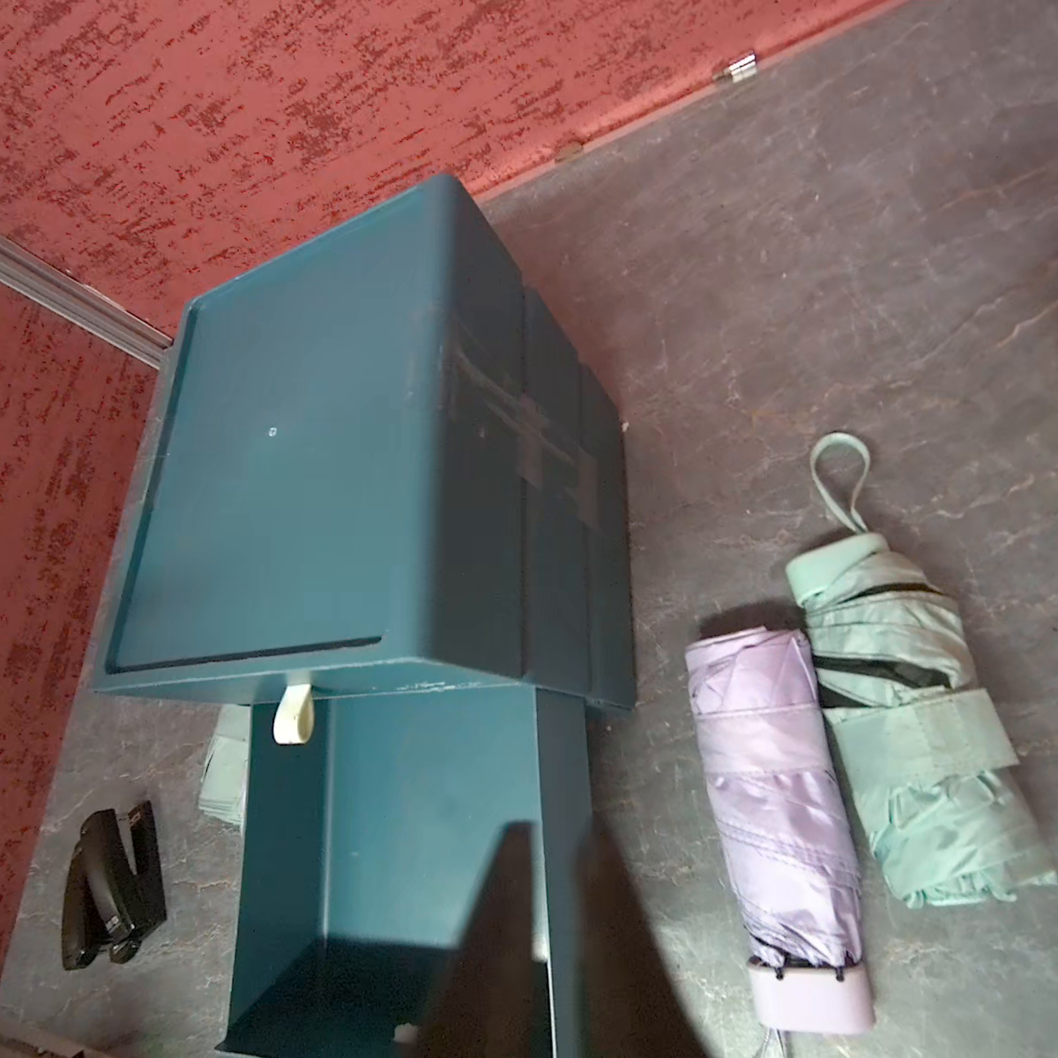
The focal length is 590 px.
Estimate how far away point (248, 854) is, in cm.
31.7
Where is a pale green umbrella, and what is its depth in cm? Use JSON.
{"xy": [925, 751], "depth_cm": 26.6}
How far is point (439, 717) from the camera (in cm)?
35.4
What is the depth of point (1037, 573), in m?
0.308
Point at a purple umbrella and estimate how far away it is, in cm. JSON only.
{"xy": [772, 787], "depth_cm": 28.6}
